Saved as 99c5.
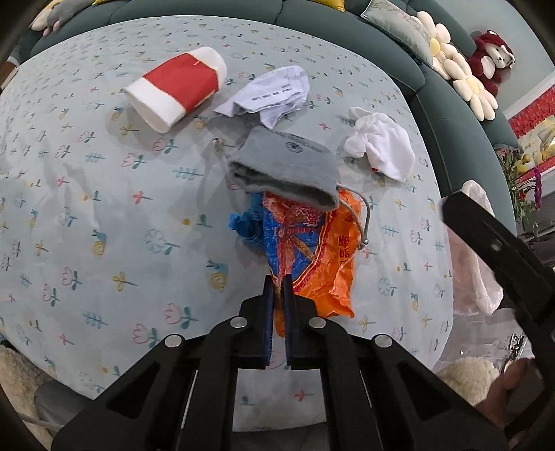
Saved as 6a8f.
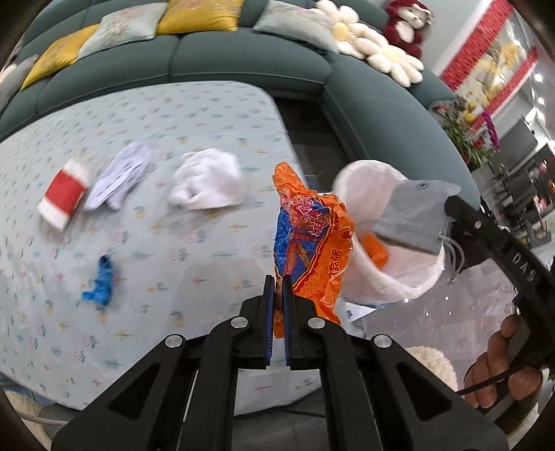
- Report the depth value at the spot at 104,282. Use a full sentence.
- Seen from the camera, the spot at 104,282 lies at a depth of 16.3 centimeters.
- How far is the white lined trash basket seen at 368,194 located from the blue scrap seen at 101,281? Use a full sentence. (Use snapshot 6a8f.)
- distance from the white lined trash basket seen at 368,194 to the blue scrap seen at 101,281 is roughly 47.3 centimeters
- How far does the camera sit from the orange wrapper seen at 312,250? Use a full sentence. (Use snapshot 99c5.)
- The range from the camera to the orange wrapper seen at 312,250 is 13.9 centimeters.
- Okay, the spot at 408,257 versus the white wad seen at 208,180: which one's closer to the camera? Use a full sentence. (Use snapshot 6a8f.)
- Of the spot at 408,257 and the white wad seen at 208,180, the one in front from the camera's view is the white wad seen at 208,180.
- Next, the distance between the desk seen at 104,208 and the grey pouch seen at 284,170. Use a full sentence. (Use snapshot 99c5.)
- A straight line from the desk seen at 104,208 to the grey pouch seen at 284,170 would be 14.0 centimeters long.
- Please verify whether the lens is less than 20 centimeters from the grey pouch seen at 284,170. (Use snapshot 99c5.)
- Yes.
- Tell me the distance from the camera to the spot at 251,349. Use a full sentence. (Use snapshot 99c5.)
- The image puts the spot at 251,349 at a depth of 6.7 centimeters.
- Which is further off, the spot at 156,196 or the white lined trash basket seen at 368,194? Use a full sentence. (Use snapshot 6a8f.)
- Out of the spot at 156,196 and the white lined trash basket seen at 368,194, the one further from the camera is the white lined trash basket seen at 368,194.
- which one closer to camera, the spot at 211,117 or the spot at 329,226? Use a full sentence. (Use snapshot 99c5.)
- Between the spot at 211,117 and the spot at 329,226, the one closer to the camera is the spot at 329,226.
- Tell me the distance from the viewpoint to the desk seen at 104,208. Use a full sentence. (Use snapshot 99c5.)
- The camera sees the desk seen at 104,208 at a depth of 12.5 centimeters.
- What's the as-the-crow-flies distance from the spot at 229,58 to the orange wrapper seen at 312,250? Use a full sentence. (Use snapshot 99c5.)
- The Euclidean distance from the spot at 229,58 to the orange wrapper seen at 312,250 measures 26.1 centimeters.
